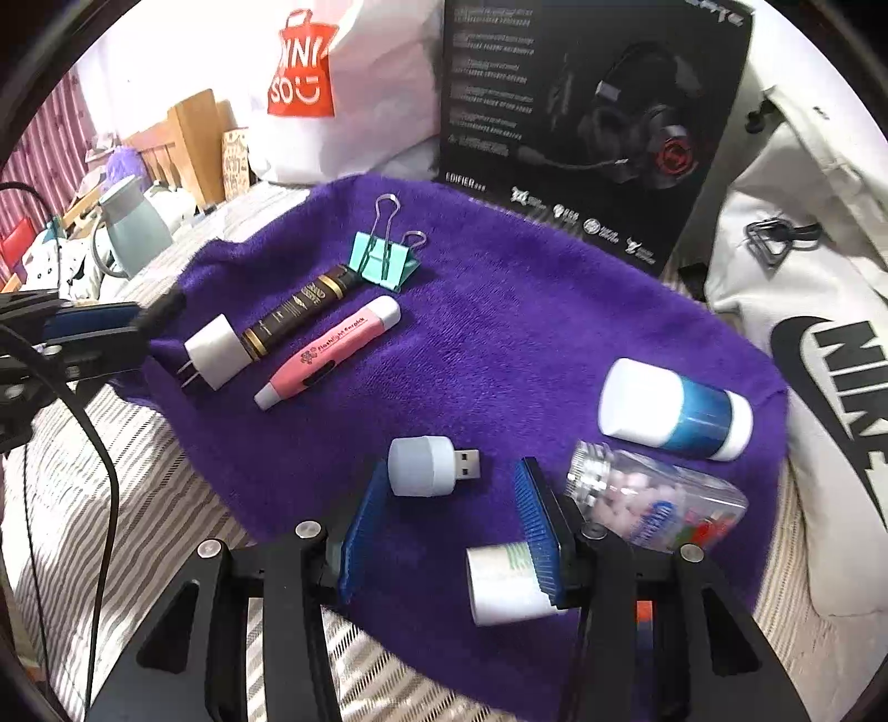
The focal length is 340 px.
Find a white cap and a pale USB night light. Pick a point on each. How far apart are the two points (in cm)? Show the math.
White cap: pixel (502, 582), depth ≈ 9.2 cm
Pale USB night light: pixel (430, 463), depth ≈ 12.2 cm
Gap across the image ≈ 4.0 cm
Depth gap = 12.2 − 9.2 = 3.0 cm
Straight-line distance = √(gap across the image² + depth gap²) = √(4.0² + 3.0²) = 5.0 cm
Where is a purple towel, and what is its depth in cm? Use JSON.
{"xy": [499, 310], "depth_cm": 19.0}
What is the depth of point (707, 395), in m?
0.123
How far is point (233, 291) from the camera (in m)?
0.177
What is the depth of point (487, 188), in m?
0.256
